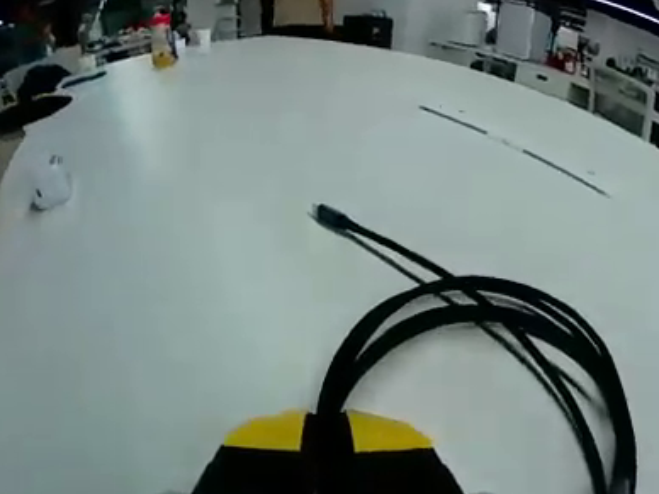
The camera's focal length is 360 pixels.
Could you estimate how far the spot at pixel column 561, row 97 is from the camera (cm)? I'd estimate 177.6 centimeters.
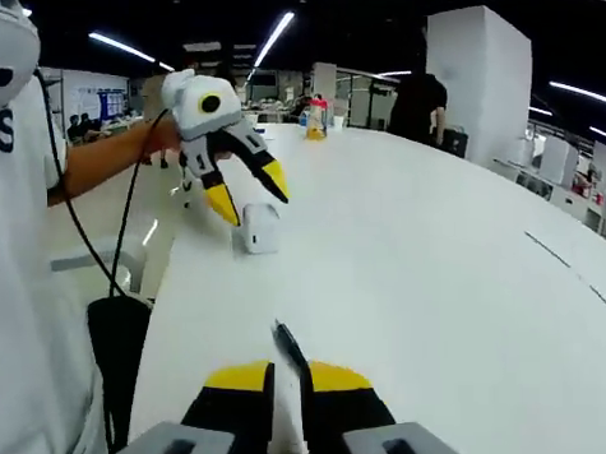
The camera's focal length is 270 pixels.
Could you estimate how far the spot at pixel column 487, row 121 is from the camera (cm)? I'd estimate 228.5 centimeters.
